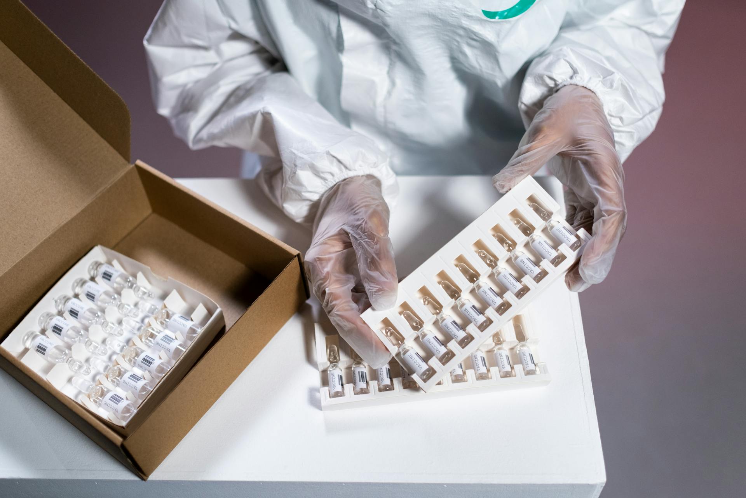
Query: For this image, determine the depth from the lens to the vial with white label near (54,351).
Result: approx. 68 cm
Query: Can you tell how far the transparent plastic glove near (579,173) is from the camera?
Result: approx. 71 cm
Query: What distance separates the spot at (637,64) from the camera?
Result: approx. 75 cm
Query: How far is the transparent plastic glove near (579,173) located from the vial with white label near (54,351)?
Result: approx. 48 cm
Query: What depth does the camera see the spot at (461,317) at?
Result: approx. 65 cm
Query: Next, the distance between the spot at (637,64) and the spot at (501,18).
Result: approx. 16 cm
